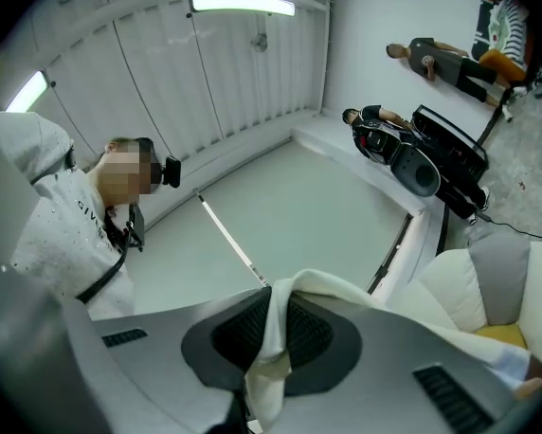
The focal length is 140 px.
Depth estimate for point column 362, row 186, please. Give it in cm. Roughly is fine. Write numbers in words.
One hundred seventy-six centimetres
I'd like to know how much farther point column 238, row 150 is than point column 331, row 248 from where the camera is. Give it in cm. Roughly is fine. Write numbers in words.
Seventy-three centimetres
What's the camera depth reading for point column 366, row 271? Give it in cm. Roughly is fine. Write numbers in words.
One hundred nineteen centimetres
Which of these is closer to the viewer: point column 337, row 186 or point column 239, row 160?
Point column 337, row 186
